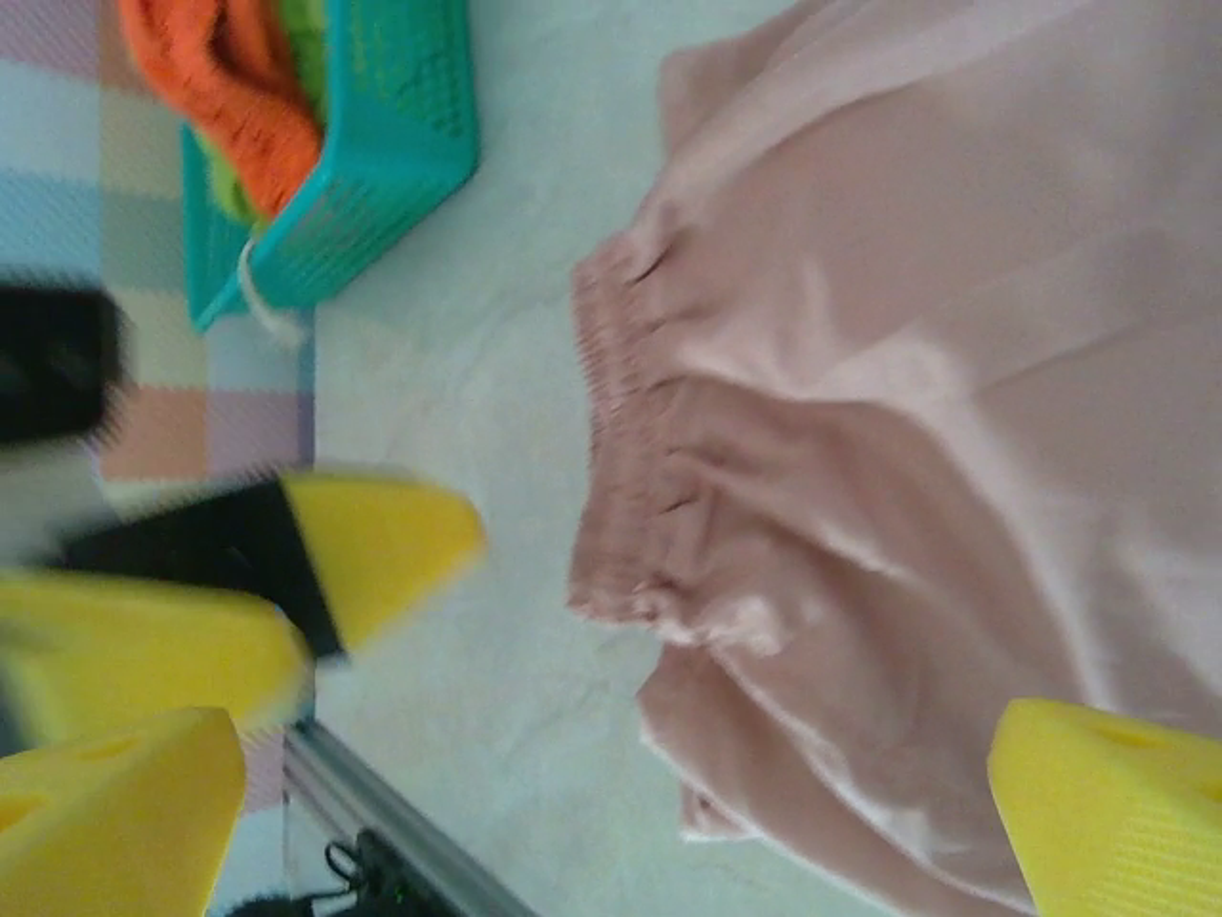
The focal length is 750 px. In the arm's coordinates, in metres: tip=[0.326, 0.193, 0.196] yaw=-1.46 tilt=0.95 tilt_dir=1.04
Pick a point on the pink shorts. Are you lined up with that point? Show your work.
Pink shorts: pixel (898, 383)
Spot straight below the gripper: (1048, 613)
Gap right in the image ~ -0.027 m
Gap up in the image ~ 0.060 m
Image right, in the arm's axes = (cos(yaw), sin(yaw)) = (cos(-1.46), sin(-1.46)) = (0.111, -0.994)
Image up, in the arm's axes = (-sin(yaw), cos(yaw)) = (0.994, 0.111)
Move = gap right * image right + gap up * image up = -0.027 * (0.111, -0.994) + 0.060 * (0.994, 0.111) = (0.057, 0.033) m
Goal = tip + move = (0.326, 0.193) + (0.057, 0.033) = (0.383, 0.226) m
Distance to move = sqrt(0.057**2 + 0.033**2) = 0.066 m
Lined up (within 0.02 m)? 0.066 >= 0.02, so no
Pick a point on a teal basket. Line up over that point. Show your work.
Teal basket: pixel (392, 134)
Spot straight below the gripper: (1048, 613)
Gap right in the image ~ -0.303 m
Gap up in the image ~ 0.232 m
Image right, in the arm's axes = (cos(yaw), sin(yaw)) = (cos(-1.46), sin(-1.46)) = (0.111, -0.994)
Image up, in the arm's axes = (-sin(yaw), cos(yaw)) = (0.994, 0.111)
Move = gap right * image right + gap up * image up = -0.303 * (0.111, -0.994) + 0.232 * (0.994, 0.111) = (0.197, 0.327) m
Goal = tip + move = (0.326, 0.193) + (0.197, 0.327) = (0.523, 0.520) m
Distance to move = sqrt(0.197**2 + 0.327**2) = 0.382 m
Lined up already (within 0.02 m)? 0.382 >= 0.02, so no
